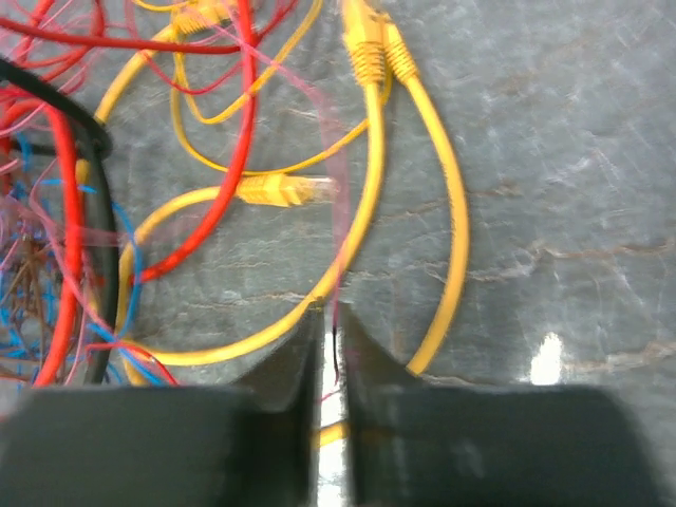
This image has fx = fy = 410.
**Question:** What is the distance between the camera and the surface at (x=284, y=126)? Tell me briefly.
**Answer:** I'd estimate 19.4 centimeters.

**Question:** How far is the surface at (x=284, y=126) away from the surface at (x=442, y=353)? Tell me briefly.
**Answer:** That's roughly 12.3 centimeters.

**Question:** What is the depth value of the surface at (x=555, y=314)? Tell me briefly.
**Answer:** About 14.6 centimeters.

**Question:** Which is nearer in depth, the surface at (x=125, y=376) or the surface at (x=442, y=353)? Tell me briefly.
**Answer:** Pretty sure it's the surface at (x=442, y=353).

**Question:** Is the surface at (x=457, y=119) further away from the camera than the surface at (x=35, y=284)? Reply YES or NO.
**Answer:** NO

